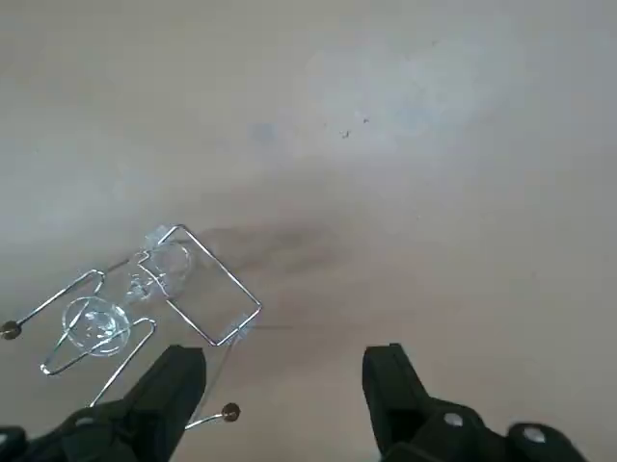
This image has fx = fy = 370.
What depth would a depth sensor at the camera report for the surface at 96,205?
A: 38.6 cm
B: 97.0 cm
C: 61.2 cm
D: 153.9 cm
C
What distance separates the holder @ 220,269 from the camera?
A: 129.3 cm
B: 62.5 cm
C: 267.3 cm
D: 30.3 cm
B
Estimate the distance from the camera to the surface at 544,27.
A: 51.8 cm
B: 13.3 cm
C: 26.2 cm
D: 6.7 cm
A
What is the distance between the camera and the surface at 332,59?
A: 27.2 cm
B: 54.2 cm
B
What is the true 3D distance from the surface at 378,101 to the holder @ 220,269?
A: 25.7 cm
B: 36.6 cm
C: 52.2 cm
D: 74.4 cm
B
